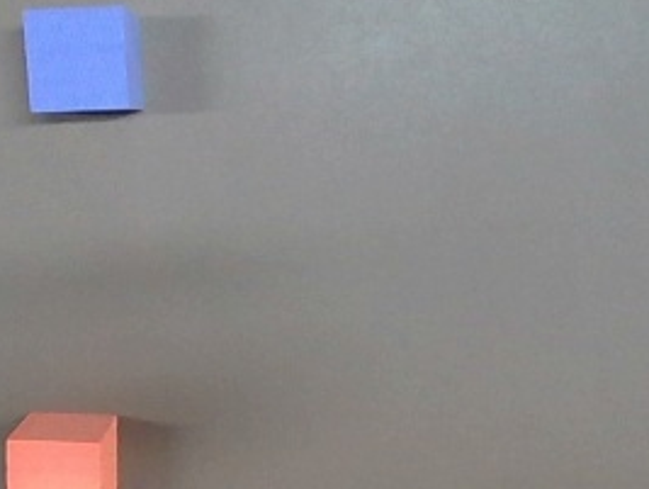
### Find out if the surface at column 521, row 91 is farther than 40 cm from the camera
Yes.

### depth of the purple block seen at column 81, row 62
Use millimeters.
Estimated at 551 mm.

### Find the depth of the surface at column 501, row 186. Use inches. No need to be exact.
25 in.

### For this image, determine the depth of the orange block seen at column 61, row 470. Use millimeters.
Around 586 mm.

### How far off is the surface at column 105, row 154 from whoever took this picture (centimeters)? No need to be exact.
Maybe 62 cm.

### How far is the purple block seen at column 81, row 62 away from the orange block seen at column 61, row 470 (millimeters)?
255 mm

